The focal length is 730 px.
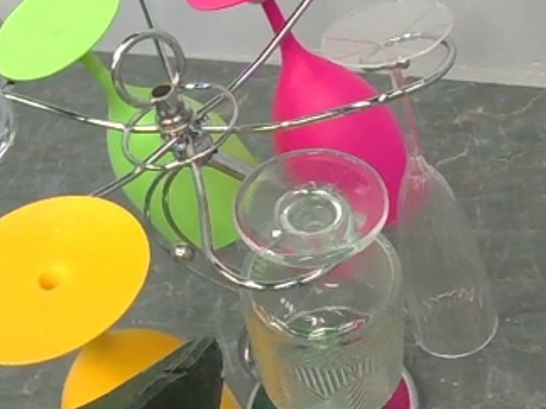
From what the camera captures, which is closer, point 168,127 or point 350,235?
point 350,235

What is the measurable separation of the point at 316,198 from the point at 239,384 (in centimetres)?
38.8

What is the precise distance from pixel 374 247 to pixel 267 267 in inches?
1.56

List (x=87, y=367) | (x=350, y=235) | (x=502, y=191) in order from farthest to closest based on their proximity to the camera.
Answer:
(x=502, y=191) → (x=87, y=367) → (x=350, y=235)

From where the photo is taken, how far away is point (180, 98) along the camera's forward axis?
34.4 centimetres

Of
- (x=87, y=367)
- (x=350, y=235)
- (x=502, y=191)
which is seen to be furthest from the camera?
(x=502, y=191)

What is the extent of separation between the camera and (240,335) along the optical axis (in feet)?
2.160

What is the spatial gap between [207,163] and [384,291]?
11.8cm

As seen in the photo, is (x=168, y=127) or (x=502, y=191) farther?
(x=502, y=191)

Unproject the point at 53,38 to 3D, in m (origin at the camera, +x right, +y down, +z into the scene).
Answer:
(-0.107, -0.082, 0.395)

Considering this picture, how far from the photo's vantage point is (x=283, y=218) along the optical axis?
272mm

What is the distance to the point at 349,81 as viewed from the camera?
41.6cm

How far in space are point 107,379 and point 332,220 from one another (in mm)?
131

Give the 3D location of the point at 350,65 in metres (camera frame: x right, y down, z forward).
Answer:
(0.035, -0.061, 0.327)

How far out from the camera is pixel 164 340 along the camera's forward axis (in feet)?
1.147

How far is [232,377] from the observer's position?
2.070 ft

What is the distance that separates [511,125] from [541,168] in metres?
0.068

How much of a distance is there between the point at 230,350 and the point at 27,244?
0.380 meters

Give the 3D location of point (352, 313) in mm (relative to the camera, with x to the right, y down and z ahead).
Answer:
(31, 42, 275)

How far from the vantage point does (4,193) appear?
88.9 cm

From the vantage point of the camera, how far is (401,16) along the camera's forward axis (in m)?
0.340

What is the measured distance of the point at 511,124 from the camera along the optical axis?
28.93 inches
